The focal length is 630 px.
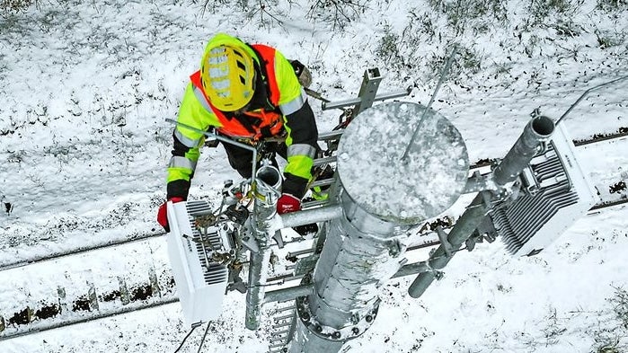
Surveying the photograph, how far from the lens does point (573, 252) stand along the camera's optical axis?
8.09 m

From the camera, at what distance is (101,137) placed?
8.65m

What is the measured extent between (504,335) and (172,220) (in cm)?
500

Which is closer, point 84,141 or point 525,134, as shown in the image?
point 525,134

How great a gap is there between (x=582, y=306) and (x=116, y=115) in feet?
21.9

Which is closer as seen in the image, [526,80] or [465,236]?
[465,236]

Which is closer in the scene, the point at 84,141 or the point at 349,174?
the point at 349,174

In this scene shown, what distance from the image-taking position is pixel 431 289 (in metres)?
8.01

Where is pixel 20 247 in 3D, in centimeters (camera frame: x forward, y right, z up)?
(795, -370, -90)

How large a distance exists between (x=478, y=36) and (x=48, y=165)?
6.36m

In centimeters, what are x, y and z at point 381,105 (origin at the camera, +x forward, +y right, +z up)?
(301, 32, 34)

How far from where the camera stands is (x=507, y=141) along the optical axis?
8.50 meters

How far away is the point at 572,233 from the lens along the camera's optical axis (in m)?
8.12

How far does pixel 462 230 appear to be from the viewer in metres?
4.17

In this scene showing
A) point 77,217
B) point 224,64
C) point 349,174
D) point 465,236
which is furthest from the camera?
point 77,217

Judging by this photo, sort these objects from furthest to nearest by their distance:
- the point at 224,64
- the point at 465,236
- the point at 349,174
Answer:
1. the point at 224,64
2. the point at 465,236
3. the point at 349,174

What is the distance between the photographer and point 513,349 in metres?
7.94

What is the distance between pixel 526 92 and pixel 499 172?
605 cm

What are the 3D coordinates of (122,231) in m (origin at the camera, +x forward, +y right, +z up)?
(8.02, -2.43, -0.70)

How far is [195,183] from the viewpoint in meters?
8.22

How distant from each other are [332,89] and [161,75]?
242cm

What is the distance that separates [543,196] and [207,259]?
2465 millimetres

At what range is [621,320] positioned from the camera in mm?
8016
